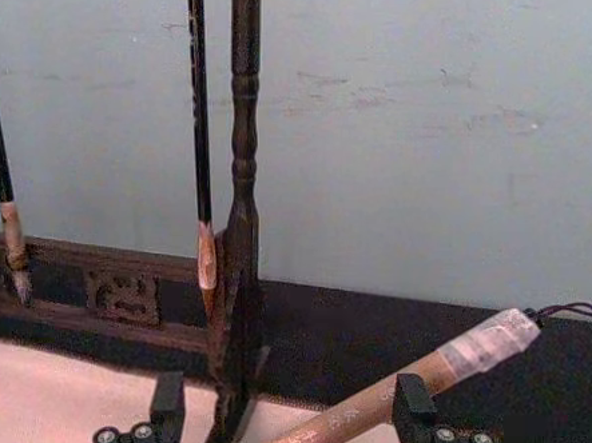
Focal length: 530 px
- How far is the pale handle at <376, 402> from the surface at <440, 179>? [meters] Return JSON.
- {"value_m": 0.255}
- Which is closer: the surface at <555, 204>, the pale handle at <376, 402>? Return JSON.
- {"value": "pale handle at <376, 402>"}
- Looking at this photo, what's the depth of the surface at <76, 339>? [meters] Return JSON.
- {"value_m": 0.379}
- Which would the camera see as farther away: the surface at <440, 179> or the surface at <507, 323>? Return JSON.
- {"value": "surface at <440, 179>"}
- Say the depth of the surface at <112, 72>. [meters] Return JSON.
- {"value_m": 0.443}
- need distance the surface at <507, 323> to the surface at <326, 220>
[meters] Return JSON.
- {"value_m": 0.274}
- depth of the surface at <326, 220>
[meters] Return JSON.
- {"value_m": 0.454}
